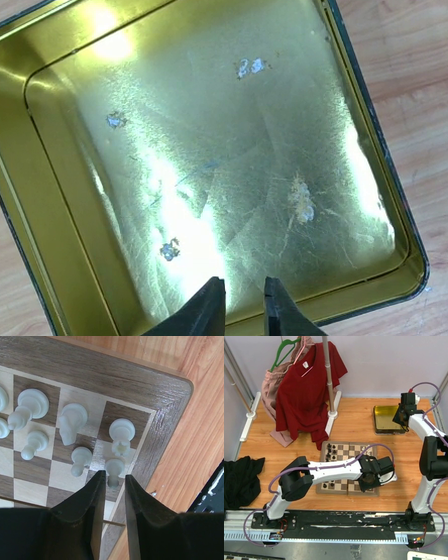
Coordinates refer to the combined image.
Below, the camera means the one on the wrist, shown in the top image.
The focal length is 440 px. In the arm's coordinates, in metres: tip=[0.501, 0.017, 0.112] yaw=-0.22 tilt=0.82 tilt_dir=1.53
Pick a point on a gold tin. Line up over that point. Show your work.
Gold tin: at (9, 175)
Going straight down, the gripper lands at: (280, 259)
Offset right in the picture: about -0.122 m
Offset up in the picture: about 0.042 m
Picture right, in the arm's axes = (cos(yaw), sin(yaw)) = (cos(-0.22), sin(-0.22)) = (0.976, -0.218)
Picture up, in the arm's axes = (-sin(yaw), cos(yaw)) = (0.218, 0.976)
Move = offset right * picture right + offset up * picture up = -0.122 * (0.976, -0.218) + 0.042 * (0.218, 0.976) = (-0.110, 0.068) m
Target = tip + move = (0.501, 0.017) + (-0.110, 0.068) = (0.391, 0.085) m
Length of the move = sqrt((-0.110)^2 + 0.068^2) = 0.129 m
Lined up before moving (within 0.02 m)? 0.129 >= 0.02, so no
